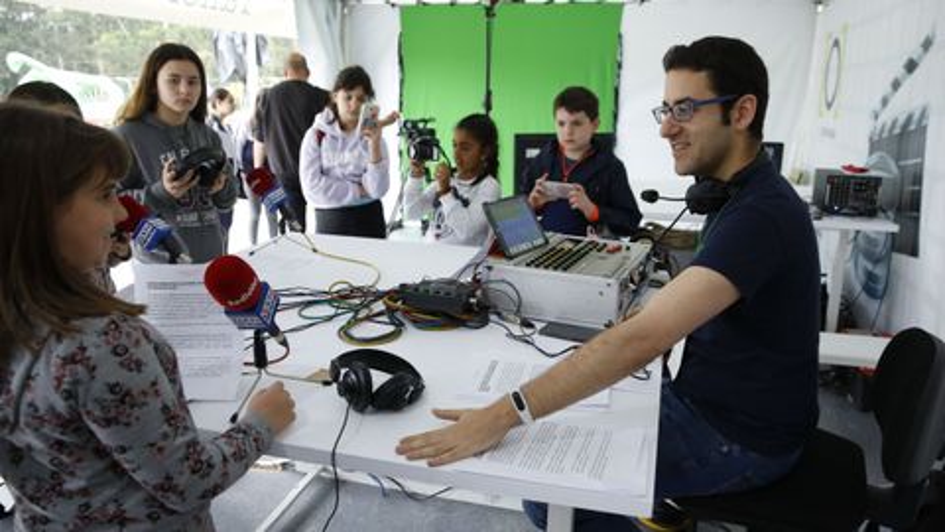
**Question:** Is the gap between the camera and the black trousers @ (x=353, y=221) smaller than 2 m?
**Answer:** no

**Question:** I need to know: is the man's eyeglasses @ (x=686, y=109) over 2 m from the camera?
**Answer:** no

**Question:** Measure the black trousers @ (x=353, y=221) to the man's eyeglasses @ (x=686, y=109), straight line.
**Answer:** 2.05 m

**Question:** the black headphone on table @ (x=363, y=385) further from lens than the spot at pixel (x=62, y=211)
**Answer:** yes

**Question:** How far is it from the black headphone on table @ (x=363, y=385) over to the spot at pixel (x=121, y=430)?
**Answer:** 0.44 m

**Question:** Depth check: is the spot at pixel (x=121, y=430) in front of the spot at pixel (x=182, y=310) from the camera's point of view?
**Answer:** yes

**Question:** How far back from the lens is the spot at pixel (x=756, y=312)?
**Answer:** 1.54 m

